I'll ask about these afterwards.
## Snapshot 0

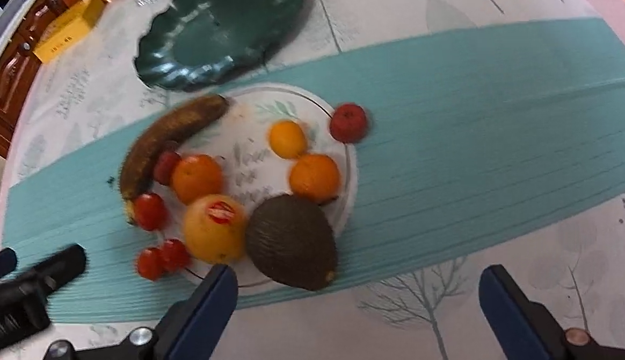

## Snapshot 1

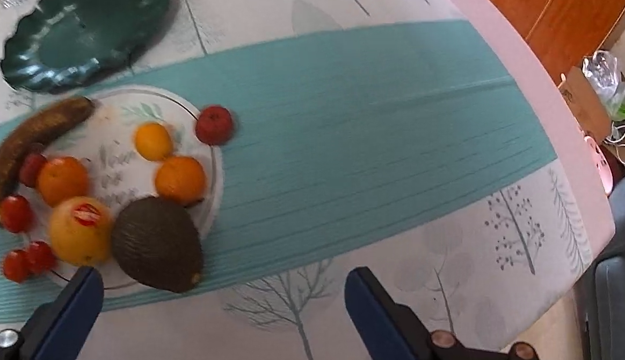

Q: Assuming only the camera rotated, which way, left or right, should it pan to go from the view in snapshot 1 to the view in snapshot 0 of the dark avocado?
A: left
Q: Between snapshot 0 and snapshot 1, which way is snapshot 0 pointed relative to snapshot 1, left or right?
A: left
